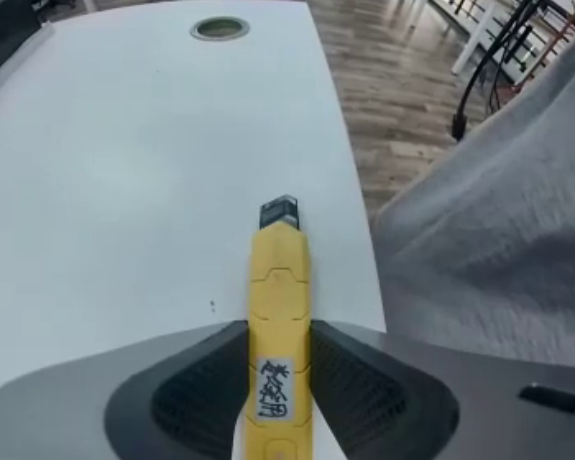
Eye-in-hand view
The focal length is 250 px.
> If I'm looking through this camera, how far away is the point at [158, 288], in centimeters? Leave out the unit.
11.0
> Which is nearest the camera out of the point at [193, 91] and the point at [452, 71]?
point at [193, 91]
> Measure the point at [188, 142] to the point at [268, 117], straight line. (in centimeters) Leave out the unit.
5.9
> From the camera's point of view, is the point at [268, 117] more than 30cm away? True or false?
false
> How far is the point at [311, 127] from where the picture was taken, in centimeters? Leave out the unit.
16.6
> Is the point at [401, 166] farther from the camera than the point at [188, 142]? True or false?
true
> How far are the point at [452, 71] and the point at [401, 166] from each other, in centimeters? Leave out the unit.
137.8
